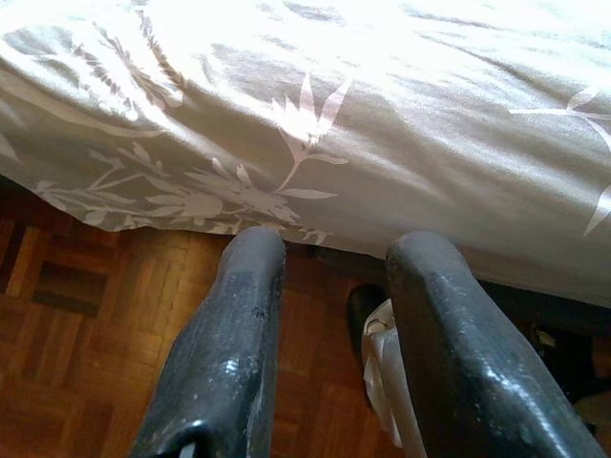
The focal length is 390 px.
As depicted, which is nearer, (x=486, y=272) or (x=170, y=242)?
(x=486, y=272)

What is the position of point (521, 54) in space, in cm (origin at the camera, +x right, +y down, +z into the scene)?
(13.0, -10.6, 23.8)

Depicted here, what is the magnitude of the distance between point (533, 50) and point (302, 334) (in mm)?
556

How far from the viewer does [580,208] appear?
242mm

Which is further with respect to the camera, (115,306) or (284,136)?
(115,306)

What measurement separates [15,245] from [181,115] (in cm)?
68.0

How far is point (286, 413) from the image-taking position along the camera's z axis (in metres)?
0.673

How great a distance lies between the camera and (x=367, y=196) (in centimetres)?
27.0

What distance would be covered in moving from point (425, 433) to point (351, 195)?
20.4 centimetres

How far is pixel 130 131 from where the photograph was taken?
0.274m

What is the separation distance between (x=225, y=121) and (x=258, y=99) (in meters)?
0.027

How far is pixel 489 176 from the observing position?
9.55 inches

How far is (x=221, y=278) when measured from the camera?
0.251 feet

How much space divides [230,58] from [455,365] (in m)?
0.243

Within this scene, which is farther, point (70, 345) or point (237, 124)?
point (70, 345)

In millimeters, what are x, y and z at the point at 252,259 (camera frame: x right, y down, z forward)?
(-12, 6, 82)

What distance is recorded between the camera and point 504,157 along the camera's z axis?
239 mm

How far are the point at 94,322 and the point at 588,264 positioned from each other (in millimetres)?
755

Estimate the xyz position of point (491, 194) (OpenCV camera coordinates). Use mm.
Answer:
(116, -21, 247)

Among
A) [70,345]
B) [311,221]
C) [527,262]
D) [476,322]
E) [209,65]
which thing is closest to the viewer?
[476,322]

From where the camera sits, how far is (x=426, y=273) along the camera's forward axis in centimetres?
7.7

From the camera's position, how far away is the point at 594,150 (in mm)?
232

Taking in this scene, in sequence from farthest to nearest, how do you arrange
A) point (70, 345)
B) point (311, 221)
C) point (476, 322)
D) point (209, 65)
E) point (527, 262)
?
point (70, 345), point (311, 221), point (527, 262), point (209, 65), point (476, 322)
